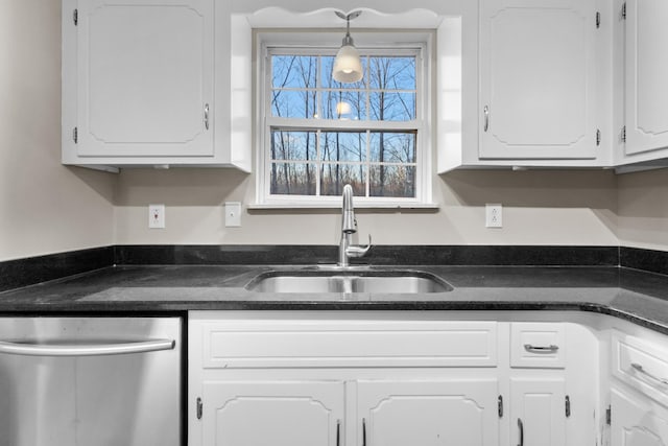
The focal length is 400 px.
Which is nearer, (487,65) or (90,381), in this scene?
(90,381)

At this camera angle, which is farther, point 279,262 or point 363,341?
point 279,262

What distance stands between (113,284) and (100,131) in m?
0.60

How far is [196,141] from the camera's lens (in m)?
1.56

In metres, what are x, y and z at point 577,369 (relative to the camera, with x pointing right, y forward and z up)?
(0.74, 1.20, -0.44)

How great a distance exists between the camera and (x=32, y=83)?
1420 millimetres

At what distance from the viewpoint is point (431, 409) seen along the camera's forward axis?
3.97 feet

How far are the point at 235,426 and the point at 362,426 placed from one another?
0.39 metres

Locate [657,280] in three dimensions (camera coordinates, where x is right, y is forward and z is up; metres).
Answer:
(1.25, 1.54, -0.22)

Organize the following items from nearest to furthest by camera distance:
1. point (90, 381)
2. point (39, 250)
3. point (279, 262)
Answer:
point (90, 381) < point (39, 250) < point (279, 262)

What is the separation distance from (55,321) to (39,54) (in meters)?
0.97

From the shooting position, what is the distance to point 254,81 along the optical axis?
1941 mm

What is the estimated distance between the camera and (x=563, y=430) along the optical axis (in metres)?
1.21

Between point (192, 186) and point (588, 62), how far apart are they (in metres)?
1.78

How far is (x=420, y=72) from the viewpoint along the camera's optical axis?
2.02 metres

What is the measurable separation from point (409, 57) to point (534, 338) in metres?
1.47

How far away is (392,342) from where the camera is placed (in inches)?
48.0

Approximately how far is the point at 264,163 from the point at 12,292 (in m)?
1.12

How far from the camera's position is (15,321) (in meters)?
1.18

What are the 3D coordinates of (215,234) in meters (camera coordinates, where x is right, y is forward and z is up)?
(-0.57, 1.91, -0.06)

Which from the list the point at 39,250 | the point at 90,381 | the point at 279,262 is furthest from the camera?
the point at 279,262

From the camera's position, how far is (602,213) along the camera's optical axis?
1913mm
